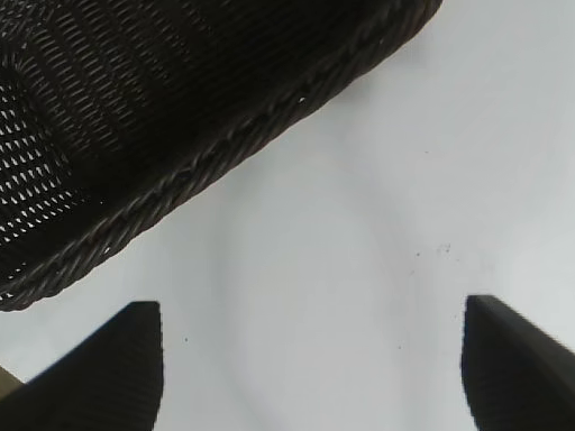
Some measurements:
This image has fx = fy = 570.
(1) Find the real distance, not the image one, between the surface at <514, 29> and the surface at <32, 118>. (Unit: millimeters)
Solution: 292
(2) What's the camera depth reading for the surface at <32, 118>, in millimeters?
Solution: 368
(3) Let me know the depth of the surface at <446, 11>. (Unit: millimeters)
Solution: 311
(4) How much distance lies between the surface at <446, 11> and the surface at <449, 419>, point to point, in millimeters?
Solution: 227
